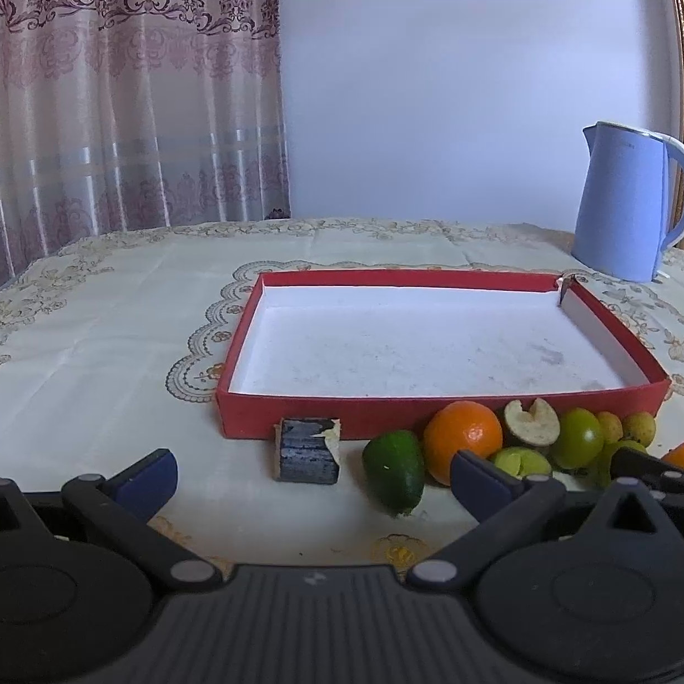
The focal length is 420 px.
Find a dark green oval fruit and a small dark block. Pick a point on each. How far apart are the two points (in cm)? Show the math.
Dark green oval fruit: at (394, 469), depth: about 18.9 cm
Small dark block: at (308, 458), depth: about 19.6 cm
Difference in the image plane: about 4.1 cm
Depth difference = 19.6 - 18.9 = 0.7 cm
Total distance = sqrt(difference in the image plane^2 + depth difference^2) = sqrt(4.1^2 + 0.7^2) = 4.2 cm
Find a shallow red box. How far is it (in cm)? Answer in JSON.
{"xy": [326, 408], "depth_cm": 22.2}
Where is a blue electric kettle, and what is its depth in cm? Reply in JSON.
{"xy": [629, 203], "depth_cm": 43.2}
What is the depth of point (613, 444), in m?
0.184
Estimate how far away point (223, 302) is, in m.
0.412
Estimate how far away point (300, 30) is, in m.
1.031
